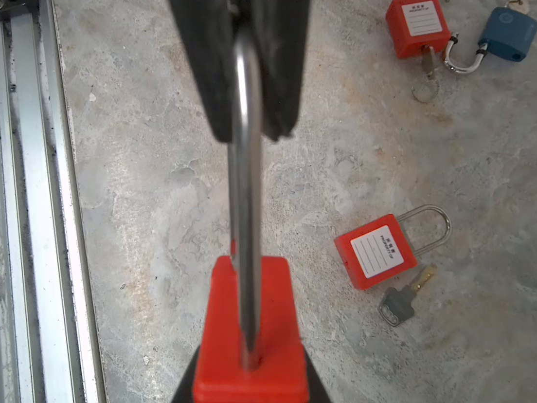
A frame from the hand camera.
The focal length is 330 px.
When the red padlock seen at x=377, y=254 is dragged toward the photo's centre, which side of it trails, left or right?
Answer: Right.
If the frame stays fixed, which way must the picture move to put the red padlock in the centre, right or left?
Answer: Left.
If you had to point to where the key seen at x=396, y=309 isn't, would you point right or left of centre?
Answer: Left.
